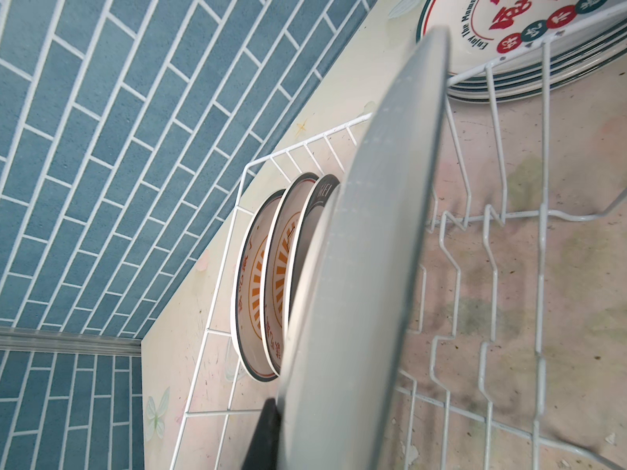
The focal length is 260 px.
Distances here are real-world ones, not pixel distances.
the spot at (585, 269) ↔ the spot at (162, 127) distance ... 0.55 m
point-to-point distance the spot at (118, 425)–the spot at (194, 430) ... 0.28 m
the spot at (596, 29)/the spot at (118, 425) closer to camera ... the spot at (596, 29)
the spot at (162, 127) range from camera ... 0.44 m
